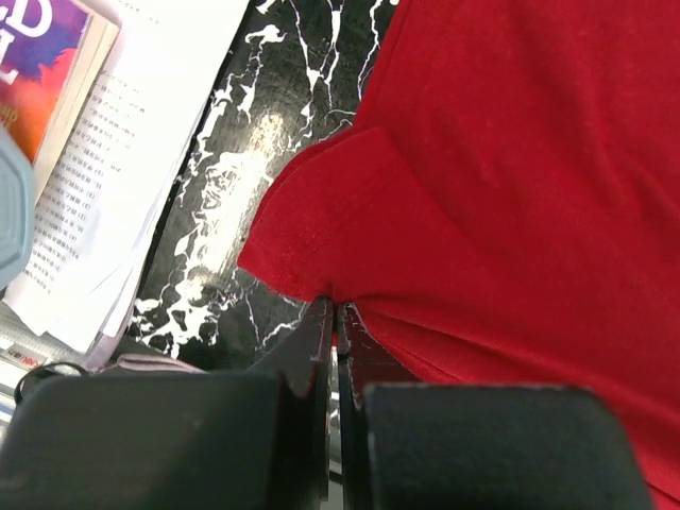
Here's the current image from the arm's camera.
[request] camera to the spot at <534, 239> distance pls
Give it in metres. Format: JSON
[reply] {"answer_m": 0.254}
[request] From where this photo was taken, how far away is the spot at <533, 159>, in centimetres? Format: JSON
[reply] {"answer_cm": 24.7}
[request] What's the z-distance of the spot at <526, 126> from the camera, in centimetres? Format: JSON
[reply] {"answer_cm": 24.3}
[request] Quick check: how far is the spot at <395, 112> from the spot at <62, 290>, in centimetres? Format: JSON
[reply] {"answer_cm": 24.9}
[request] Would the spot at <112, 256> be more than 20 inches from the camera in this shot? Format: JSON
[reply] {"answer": false}
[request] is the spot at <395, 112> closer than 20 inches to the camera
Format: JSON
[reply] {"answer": true}
